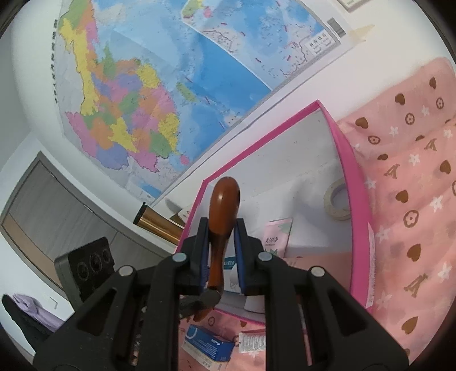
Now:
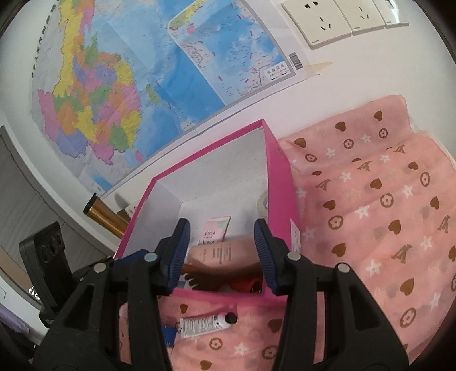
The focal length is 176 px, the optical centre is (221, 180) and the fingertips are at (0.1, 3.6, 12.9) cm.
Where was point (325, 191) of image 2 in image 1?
[395, 179]
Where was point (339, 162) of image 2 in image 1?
[404, 142]
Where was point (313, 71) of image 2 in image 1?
[358, 37]
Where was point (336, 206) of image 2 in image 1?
[409, 197]
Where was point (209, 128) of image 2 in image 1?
[258, 118]
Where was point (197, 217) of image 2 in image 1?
[256, 219]
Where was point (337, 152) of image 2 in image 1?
[400, 130]
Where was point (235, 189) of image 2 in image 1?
[296, 185]
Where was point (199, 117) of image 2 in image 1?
[244, 108]
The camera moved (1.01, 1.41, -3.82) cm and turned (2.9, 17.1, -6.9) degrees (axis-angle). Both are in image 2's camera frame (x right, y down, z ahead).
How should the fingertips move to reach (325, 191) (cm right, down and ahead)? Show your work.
Match in image 1: (395, 179)
Lens distortion: too large to triangulate
Depth by eye ~ 23.3 cm
Right of the camera ~ 15.7 cm
Down from the camera ~ 1.6 cm
Offset = (right, down, depth) - fingertips = (15.7, 1.6, 23.3) - (0.1, 3.6, 12.9) = (15.6, -2.0, 10.4) cm
Between the fingers? no
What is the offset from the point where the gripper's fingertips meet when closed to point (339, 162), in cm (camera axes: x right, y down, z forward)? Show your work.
Match in image 1: (404, 142)
Lens distortion: too large to triangulate
Depth by eye ~ 25.1 cm
Right of the camera ~ 20.2 cm
Down from the camera ~ -3.1 cm
Offset = (right, down, depth) - fingertips = (20.2, -3.1, 25.1) - (0.1, 3.6, 12.9) = (20.1, -6.7, 12.2) cm
Between the fingers? no
